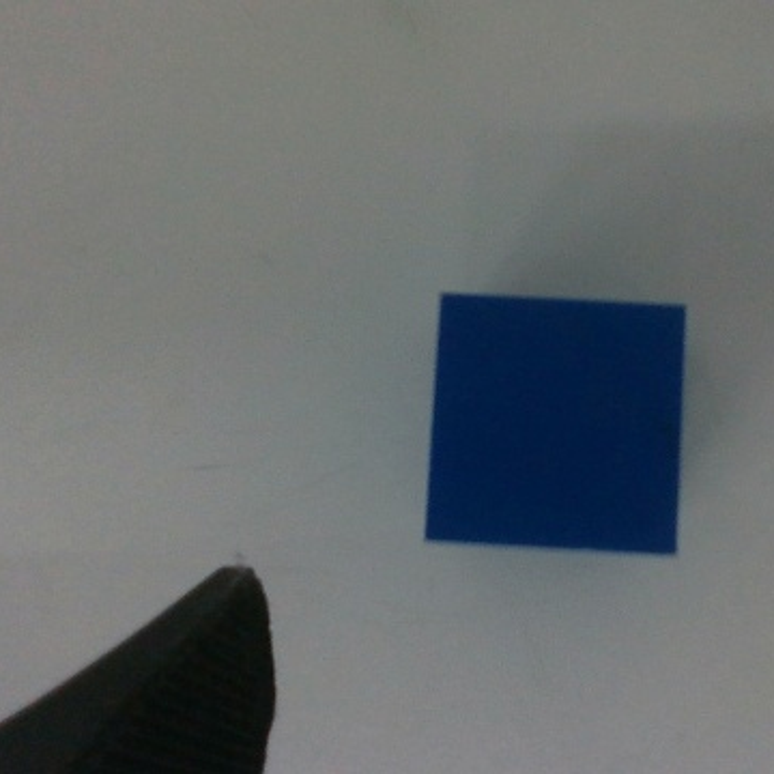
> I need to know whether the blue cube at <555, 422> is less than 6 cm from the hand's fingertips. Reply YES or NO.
NO
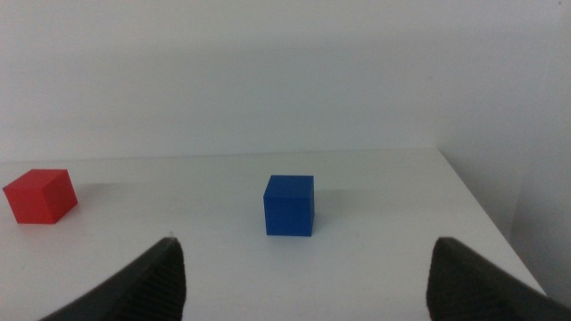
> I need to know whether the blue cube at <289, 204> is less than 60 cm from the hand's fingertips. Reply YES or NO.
YES
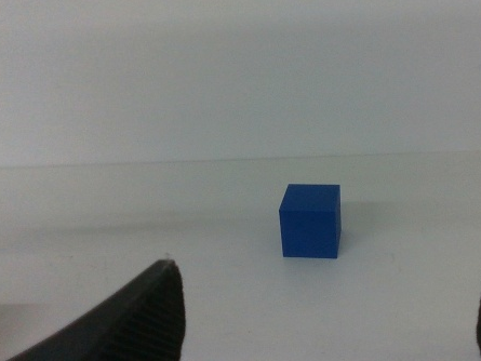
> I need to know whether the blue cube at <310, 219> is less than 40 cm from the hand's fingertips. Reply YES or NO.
YES
